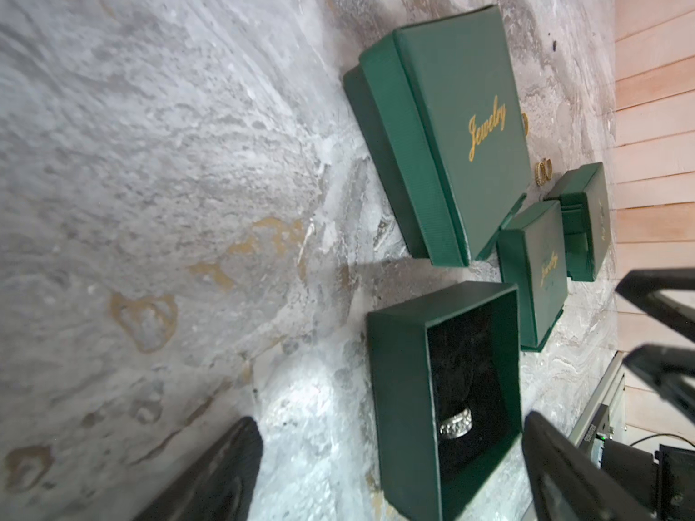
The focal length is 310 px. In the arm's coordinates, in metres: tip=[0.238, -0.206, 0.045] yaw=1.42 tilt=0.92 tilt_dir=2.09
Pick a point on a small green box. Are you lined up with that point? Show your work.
Small green box: pixel (532, 236)
Where the gripper would land, going straight down: (331, 398)
Error right in the picture ~ 0.150 m
Error up in the picture ~ 0.067 m
Picture right, in the arm's axes = (cos(yaw), sin(yaw)) = (cos(1.42), sin(1.42)) = (0.150, 0.989)
Picture up, in the arm's axes = (-sin(yaw), cos(yaw)) = (-0.989, 0.150)
Move = error right * picture right + error up * picture up = 0.150 * (0.150, 0.989) + 0.067 * (-0.989, 0.150) = (-0.044, 0.158) m
Target = tip + move = (0.238, -0.206) + (-0.044, 0.158) = (0.194, -0.048) m
Distance to move = sqrt((-0.044)**2 + 0.158**2) = 0.164 m
Lined up (within 0.02 m)? 0.164 >= 0.02, so no
